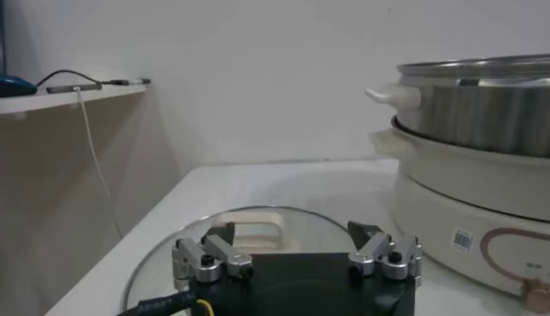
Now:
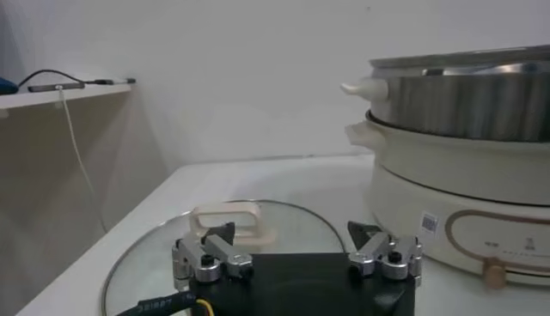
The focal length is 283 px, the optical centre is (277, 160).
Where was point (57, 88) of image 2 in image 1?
[75, 89]
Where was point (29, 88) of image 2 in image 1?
[48, 89]
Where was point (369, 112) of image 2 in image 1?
[395, 118]
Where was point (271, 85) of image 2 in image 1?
[288, 87]
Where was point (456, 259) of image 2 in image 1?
[492, 278]
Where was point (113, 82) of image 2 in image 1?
[128, 83]
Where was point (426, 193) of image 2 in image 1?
[460, 208]
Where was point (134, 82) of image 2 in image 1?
[149, 82]
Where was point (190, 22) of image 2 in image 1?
[207, 23]
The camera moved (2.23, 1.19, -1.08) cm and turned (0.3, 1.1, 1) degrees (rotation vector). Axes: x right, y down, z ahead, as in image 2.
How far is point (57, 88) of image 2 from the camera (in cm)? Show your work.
Same point in image 1: (75, 89)
Lens distortion: small
With the camera's turn undone = (75, 89) rotated by (-0.3, -1.1, -1) degrees = (66, 93)
Disparity in x = 66 - 57 = 9 px, too small to triangulate
Depth ≈ 47.2 cm
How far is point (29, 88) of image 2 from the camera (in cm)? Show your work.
Same point in image 1: (48, 89)
Lens distortion: small
With the camera's turn undone = (48, 89) rotated by (-0.3, -1.1, -1) degrees = (38, 94)
Disparity in x = 38 - 29 = 9 px, too small to triangulate
Depth ≈ 46.9 cm
